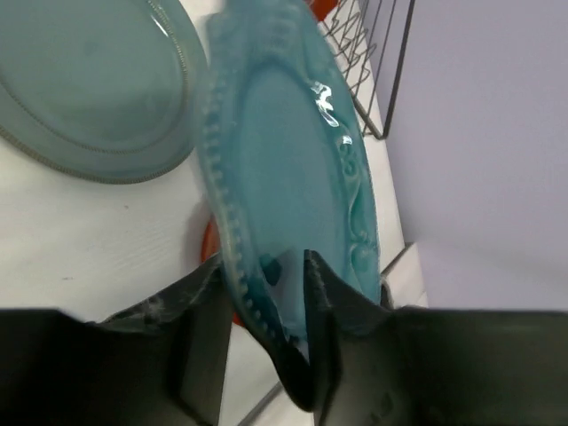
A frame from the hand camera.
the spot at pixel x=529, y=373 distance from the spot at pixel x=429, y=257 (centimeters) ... 87.3
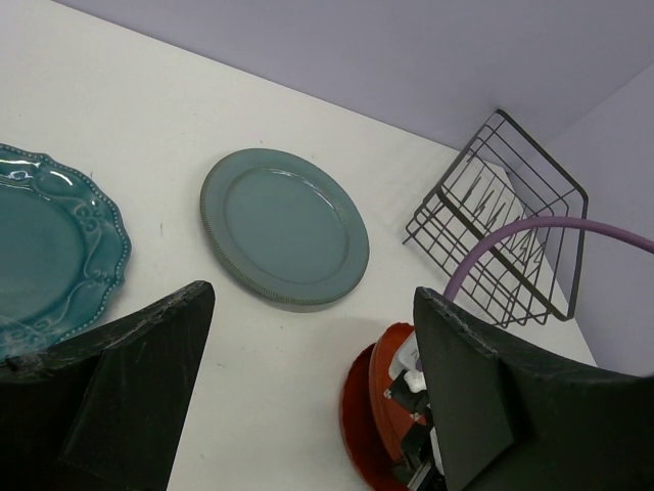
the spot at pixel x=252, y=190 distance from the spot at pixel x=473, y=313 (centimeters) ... 36.6
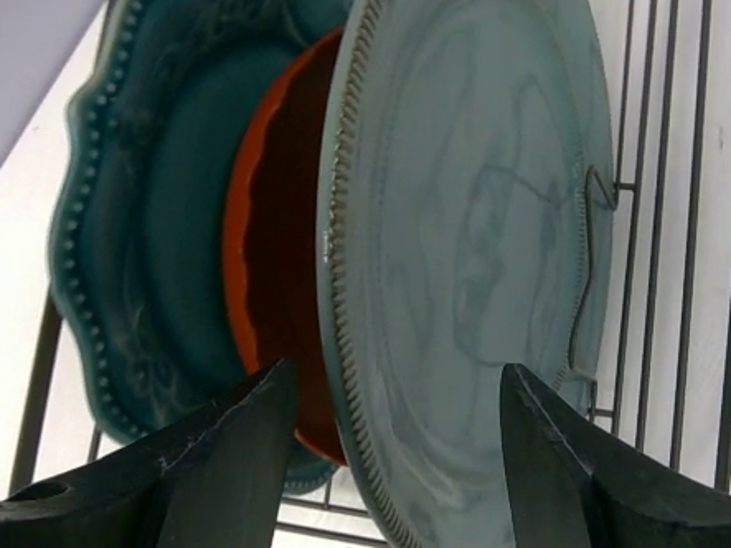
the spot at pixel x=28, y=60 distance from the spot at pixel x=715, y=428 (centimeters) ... 42.3
